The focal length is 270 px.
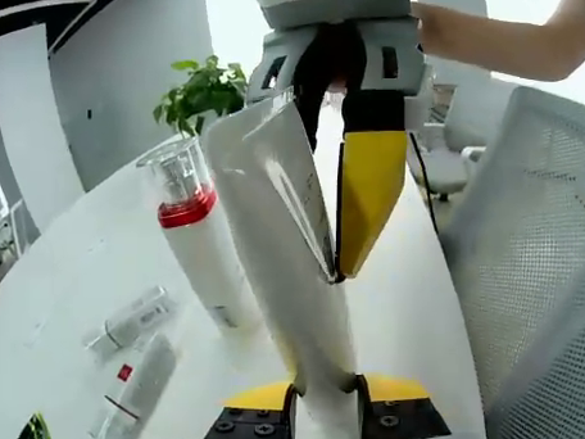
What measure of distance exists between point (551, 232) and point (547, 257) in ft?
0.063

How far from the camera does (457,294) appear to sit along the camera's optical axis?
21.9 centimetres

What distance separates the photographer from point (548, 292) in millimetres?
122

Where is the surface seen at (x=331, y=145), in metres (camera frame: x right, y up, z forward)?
(0.093, 0.184, 0.655)

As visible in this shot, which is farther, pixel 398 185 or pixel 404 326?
pixel 404 326

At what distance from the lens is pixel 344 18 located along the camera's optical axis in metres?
0.113

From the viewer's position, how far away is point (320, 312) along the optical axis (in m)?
0.072

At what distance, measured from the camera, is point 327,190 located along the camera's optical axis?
0.435 m

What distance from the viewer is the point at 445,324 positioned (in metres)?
0.190

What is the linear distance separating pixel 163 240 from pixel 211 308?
0.808 ft

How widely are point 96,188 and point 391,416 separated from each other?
1.252 metres

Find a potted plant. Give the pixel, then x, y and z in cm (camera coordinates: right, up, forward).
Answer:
[205,91], at (-29.1, 42.5, 80.1)

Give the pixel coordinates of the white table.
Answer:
[58, 292]

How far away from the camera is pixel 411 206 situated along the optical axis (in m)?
0.357

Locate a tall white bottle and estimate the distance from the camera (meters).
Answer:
(196,239), 0.170 meters

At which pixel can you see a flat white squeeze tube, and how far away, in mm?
(281, 239), 61 mm

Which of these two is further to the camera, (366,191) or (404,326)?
(404,326)

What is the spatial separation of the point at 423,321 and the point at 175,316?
0.247 meters

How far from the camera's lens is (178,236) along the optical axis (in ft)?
0.548

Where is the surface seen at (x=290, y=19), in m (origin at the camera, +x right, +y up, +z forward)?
(-0.004, 0.109, 0.119)

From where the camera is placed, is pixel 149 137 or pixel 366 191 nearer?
pixel 366 191
